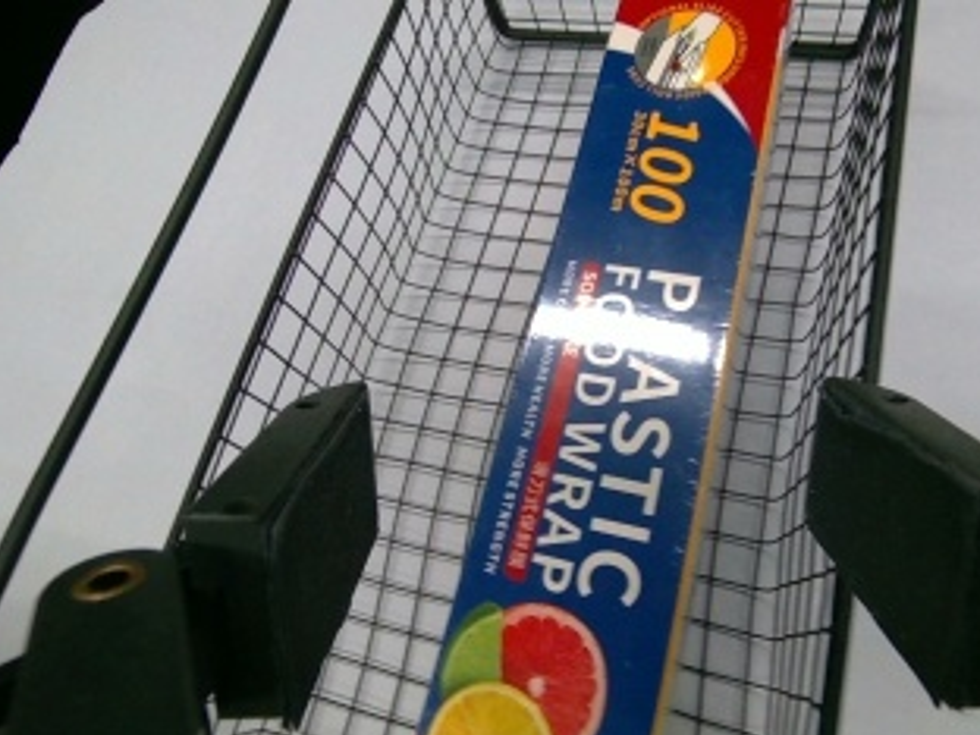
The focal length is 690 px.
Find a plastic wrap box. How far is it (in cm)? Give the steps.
Position in the image: (658, 312)
Edges: (520, 358), (716, 402)
Size in the image = √((716 - 520)² + (402 - 358)²) = 201 px
Actual size ≈ 5.0 cm
Depth = focal length · actual size / size in the image = 690 · 5.0 / 201 = 17.2 cm
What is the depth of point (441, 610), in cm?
21.7
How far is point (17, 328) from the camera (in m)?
0.29
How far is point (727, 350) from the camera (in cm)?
16.8
